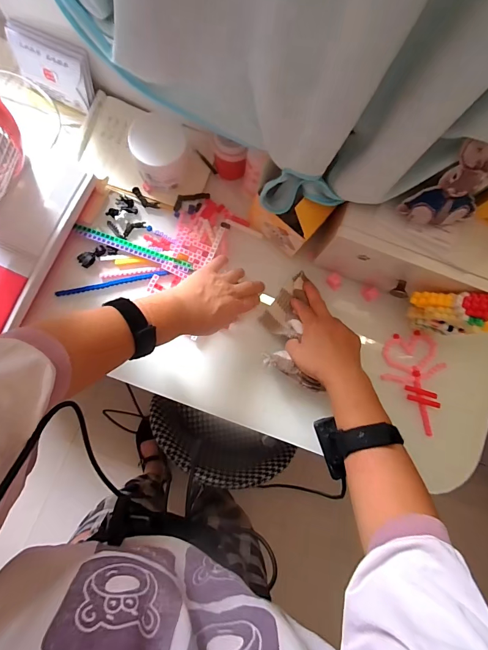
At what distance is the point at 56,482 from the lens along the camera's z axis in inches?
44.43

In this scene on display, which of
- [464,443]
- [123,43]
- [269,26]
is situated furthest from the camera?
[464,443]

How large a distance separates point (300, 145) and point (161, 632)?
0.427 meters

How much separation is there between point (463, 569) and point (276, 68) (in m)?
0.455

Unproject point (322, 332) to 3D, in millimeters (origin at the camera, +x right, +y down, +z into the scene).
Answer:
(100, 10, 441)

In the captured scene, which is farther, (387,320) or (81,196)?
(387,320)

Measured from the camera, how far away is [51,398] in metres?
0.274

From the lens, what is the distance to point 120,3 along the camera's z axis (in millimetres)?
296

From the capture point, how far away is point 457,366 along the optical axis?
0.519 meters

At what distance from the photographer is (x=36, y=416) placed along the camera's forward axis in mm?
257

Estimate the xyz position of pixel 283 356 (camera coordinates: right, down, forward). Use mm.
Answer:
(55, 44, 482)

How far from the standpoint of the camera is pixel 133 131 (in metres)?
0.459

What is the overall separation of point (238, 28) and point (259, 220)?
0.749 feet

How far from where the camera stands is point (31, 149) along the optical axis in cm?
48.1

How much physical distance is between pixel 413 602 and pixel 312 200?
0.403 meters

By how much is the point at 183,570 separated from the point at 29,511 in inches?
39.48

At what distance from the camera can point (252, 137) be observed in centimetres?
38.6

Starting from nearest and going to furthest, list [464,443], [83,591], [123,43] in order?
[83,591]
[123,43]
[464,443]

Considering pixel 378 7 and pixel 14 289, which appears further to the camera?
pixel 14 289

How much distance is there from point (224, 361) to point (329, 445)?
0.622 feet

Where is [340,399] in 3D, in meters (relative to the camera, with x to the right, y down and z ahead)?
(0.112, 0.087, 0.401)

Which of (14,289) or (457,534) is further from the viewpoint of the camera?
(457,534)

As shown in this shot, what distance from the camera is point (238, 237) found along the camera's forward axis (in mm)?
536
